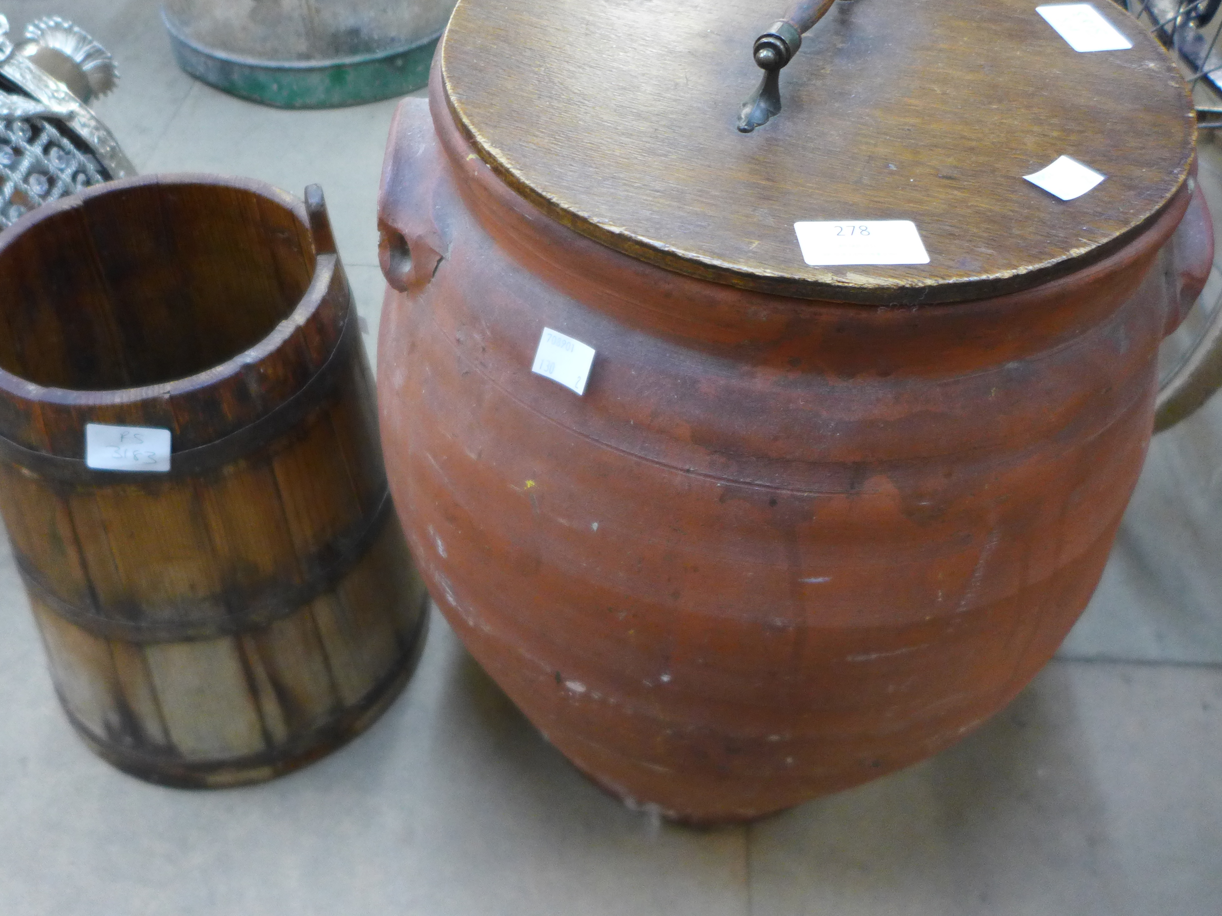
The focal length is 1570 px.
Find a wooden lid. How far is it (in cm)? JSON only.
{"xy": [849, 127], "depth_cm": 75.2}
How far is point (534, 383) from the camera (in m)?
0.745
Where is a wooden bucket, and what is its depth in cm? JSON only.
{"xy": [243, 489], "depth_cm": 88.8}
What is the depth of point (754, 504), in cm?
71.4
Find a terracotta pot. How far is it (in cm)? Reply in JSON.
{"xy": [750, 481], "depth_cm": 71.1}
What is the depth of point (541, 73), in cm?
78.4
